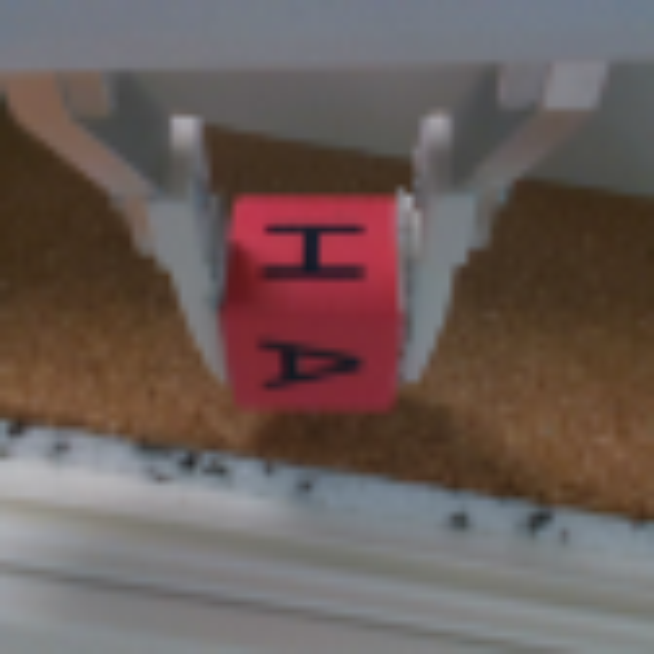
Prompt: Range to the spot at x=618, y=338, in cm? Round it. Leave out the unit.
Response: 28

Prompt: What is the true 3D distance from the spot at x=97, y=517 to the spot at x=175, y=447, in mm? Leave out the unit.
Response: 25

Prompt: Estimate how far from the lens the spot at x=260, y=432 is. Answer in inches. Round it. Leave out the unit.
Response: 8

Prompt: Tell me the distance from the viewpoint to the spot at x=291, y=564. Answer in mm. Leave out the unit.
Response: 192

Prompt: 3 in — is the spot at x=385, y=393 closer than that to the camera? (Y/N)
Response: N

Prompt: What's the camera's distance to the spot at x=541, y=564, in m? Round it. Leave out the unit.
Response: 0.20

